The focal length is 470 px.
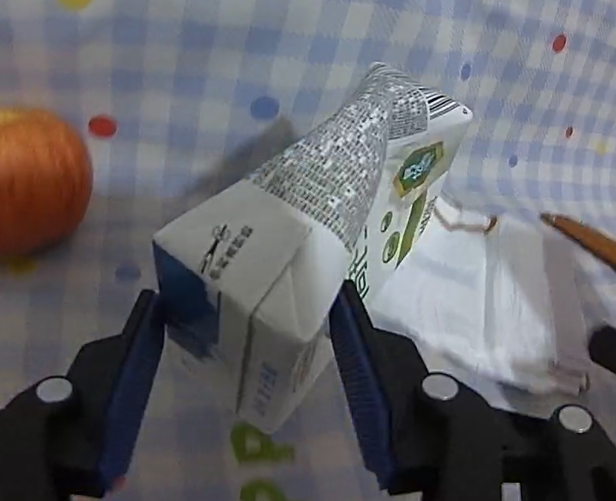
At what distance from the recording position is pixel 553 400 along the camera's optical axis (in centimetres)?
20.4

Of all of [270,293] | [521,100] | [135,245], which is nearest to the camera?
[270,293]

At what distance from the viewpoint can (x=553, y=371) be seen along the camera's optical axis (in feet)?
0.707

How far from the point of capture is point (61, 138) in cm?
17.8

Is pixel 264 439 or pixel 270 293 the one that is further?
pixel 264 439

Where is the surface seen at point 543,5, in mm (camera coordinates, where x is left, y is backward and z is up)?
(-161, -250, 151)

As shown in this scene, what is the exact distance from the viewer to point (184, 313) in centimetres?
11.3

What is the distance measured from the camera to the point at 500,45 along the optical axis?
262 millimetres

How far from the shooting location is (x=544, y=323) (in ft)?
0.782

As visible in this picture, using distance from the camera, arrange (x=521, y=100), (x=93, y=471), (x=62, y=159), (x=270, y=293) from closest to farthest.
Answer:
1. (x=93, y=471)
2. (x=270, y=293)
3. (x=62, y=159)
4. (x=521, y=100)

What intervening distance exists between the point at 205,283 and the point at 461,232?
223 mm

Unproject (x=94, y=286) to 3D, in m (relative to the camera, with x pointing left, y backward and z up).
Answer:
(0.094, -0.194, -0.018)

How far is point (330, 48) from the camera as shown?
21.4 cm

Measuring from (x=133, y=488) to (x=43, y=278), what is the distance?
10.3 centimetres

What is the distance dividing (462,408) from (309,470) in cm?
10.3

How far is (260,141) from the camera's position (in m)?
0.244

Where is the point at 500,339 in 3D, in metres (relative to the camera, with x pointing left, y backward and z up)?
(-0.100, -0.228, -0.048)

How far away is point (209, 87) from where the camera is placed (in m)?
0.213

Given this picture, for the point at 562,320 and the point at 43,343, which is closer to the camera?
the point at 43,343

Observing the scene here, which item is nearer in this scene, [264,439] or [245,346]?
[245,346]

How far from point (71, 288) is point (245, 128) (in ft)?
0.388

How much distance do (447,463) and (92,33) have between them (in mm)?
200

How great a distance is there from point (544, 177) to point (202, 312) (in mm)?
340
